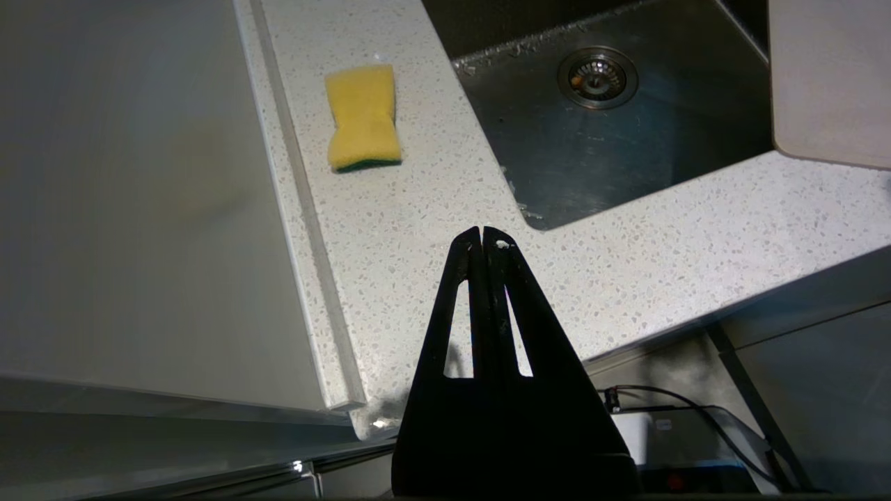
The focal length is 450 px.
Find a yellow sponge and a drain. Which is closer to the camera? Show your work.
Yellow sponge: pixel (360, 88), depth ≈ 37.9 cm
Drain: pixel (598, 74), depth ≈ 68.8 cm
Comparison: 37.9 < 68.8
Closer to the camera: yellow sponge
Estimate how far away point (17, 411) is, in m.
0.106
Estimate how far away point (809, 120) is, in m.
0.372
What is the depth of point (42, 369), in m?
0.102
